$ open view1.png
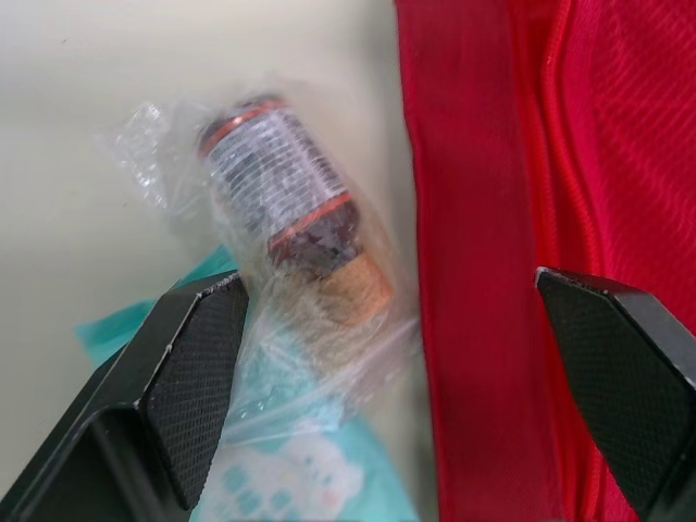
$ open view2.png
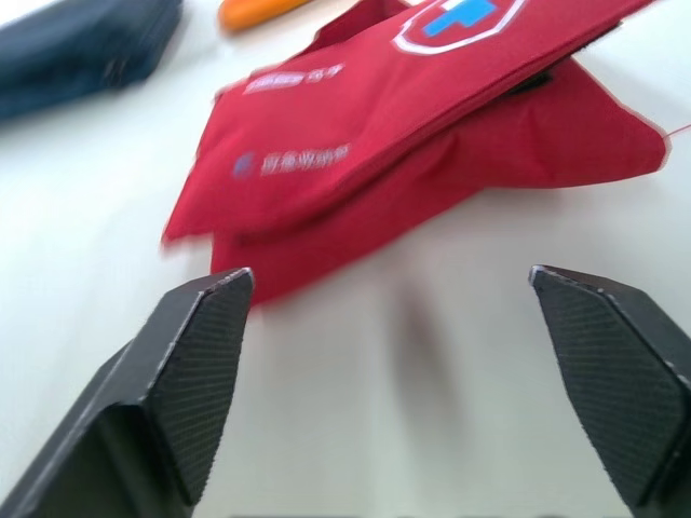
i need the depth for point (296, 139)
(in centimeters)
16.8 centimetres
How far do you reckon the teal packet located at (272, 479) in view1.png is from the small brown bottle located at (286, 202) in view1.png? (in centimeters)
6.2 centimetres
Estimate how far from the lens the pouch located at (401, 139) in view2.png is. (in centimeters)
13.4 centimetres
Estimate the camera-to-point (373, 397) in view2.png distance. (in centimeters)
15.0 centimetres
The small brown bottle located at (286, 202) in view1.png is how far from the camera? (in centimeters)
10.0 centimetres
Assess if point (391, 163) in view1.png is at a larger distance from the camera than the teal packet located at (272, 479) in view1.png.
Yes
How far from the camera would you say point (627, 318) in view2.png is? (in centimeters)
6.7 centimetres
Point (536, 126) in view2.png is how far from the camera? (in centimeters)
14.6 centimetres
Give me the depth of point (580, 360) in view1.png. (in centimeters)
8.6 centimetres
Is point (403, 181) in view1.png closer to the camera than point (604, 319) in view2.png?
No
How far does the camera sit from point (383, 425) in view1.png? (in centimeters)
10.5 centimetres
